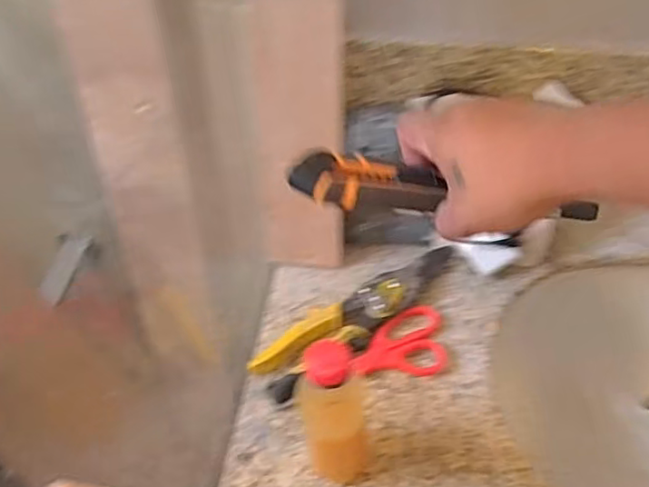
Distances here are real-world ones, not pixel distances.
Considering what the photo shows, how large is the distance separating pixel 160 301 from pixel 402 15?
16.79 inches

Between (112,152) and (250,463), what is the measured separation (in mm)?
353

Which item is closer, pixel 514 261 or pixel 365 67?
pixel 514 261

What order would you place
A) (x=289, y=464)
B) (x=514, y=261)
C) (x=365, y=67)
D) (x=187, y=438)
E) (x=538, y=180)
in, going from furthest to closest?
(x=187, y=438) > (x=365, y=67) > (x=514, y=261) > (x=289, y=464) > (x=538, y=180)

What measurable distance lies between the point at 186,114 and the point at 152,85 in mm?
51

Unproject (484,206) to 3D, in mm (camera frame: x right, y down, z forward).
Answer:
(90, -21, 356)

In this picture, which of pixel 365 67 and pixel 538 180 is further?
pixel 365 67

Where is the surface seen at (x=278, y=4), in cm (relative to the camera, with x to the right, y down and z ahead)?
(-4.0, -20.8, 54.8)

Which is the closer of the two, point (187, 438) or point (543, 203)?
point (543, 203)

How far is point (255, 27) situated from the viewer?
22.48 inches

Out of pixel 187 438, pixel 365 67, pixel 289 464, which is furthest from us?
pixel 187 438

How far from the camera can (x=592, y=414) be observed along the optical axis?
2.506 ft

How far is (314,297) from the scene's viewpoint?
656 millimetres

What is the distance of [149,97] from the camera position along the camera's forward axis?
25.27 inches

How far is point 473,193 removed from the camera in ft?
1.173

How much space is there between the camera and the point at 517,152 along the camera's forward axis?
0.336 meters

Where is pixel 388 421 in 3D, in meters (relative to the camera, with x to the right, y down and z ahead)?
(0.058, 0.162, 0.575)

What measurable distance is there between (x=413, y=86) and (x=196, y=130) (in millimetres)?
249

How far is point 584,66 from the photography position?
664 mm

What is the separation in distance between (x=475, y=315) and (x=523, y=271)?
0.258 ft

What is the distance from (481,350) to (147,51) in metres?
0.434

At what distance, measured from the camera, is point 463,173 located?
0.359m

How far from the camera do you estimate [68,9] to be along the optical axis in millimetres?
588
